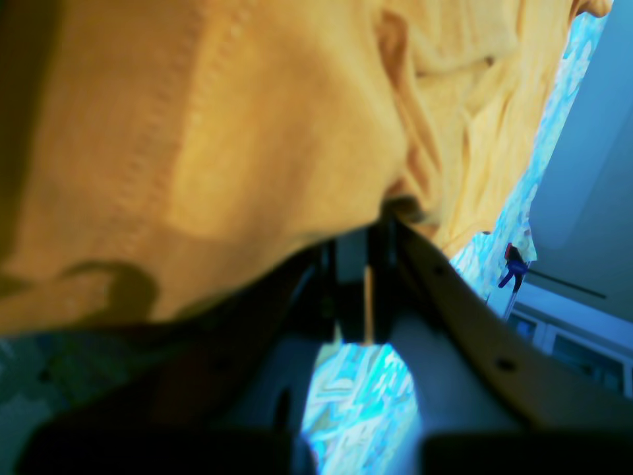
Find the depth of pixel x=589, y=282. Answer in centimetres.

68.7 cm from the camera.

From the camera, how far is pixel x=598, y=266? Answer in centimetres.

I'd say 66.8 cm.

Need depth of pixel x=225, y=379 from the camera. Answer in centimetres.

5.8 cm, roughly.

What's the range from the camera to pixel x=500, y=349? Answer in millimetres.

Estimated at 58 mm.

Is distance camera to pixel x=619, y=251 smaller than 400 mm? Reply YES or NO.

NO

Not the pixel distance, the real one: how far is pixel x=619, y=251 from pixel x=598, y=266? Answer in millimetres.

They're about 49 mm apart.

